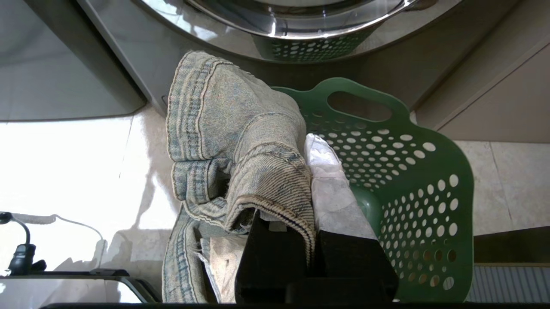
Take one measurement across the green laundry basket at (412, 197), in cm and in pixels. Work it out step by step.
True size ~ 32.2 cm
Opposite edges: (342, 77), (468, 291)
Size in pixels = sqrt((468 - 342)**2 + (291 - 77)**2) = 248 px
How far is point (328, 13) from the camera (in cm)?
40.9
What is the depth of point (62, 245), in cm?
63.4
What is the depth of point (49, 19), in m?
0.458
